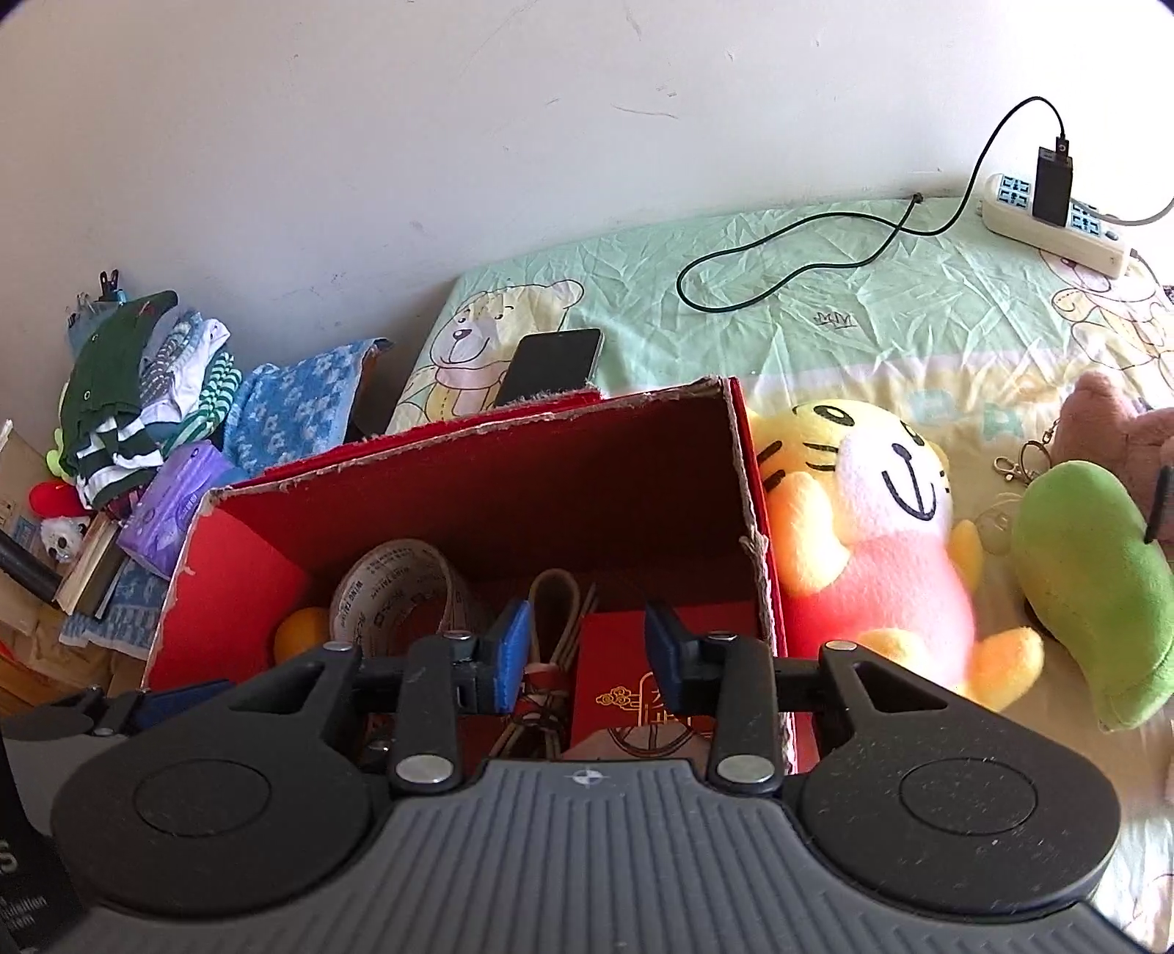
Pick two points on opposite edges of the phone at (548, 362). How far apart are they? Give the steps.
Actual size ≈ 7.7 cm
Endpoints: (505, 372), (600, 351)
Size in the image = √((600 − 505)² + (372 − 351)²) = 97 px
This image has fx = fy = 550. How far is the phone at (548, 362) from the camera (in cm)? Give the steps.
Depth = focal length × actual size / size in the image = 550 × 7.7 / 97 = 43.7 cm
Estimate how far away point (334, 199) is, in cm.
52.7
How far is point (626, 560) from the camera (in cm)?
29.8
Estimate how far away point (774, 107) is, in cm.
41.4
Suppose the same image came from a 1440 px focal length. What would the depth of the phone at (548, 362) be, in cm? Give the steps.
Depth = focal length × actual size / size in the image = 1440 × 7.7 / 97 = 114.3 cm
